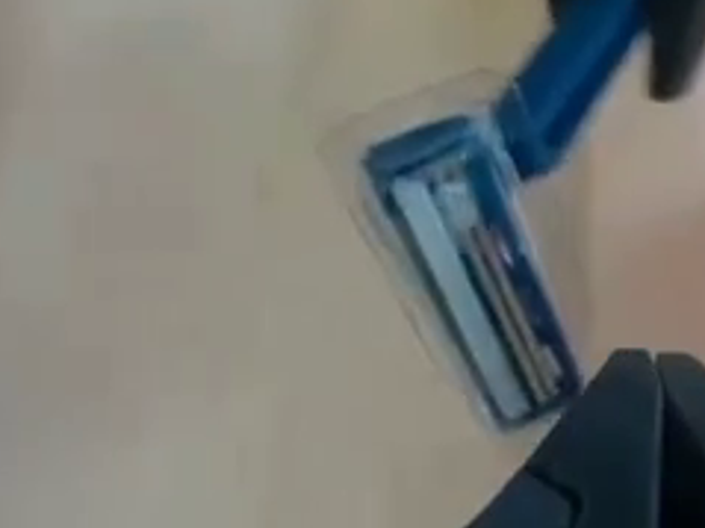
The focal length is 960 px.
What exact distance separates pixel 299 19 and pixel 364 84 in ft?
0.069

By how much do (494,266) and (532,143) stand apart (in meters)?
0.029

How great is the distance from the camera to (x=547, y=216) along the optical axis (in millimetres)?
224

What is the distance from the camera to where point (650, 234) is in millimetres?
231

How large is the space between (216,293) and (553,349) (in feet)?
0.314

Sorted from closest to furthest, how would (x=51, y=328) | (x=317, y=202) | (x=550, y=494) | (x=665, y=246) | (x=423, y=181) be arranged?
(x=550, y=494), (x=423, y=181), (x=51, y=328), (x=317, y=202), (x=665, y=246)

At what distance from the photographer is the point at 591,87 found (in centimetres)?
13.4

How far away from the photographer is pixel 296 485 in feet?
0.585

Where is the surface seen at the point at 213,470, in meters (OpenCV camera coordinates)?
(-0.022, 0.035, 0.175)

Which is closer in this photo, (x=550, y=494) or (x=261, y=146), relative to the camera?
(x=550, y=494)

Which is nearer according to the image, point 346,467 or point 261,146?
point 346,467

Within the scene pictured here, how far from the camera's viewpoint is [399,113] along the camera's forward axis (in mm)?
224

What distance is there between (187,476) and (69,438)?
20 millimetres

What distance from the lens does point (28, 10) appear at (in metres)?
0.206

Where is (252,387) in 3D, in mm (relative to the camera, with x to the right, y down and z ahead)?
(-17, 22, 184)

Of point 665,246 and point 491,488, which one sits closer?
point 491,488

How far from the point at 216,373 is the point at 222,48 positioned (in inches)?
2.91

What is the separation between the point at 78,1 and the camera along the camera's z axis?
211mm

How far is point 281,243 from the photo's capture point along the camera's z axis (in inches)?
7.85

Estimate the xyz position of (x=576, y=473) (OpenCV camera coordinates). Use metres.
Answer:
(0.017, 0.016, 0.073)

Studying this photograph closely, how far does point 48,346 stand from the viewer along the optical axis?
0.581ft

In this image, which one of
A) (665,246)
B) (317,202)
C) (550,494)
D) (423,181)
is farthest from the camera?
(665,246)

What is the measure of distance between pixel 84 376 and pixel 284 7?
97mm
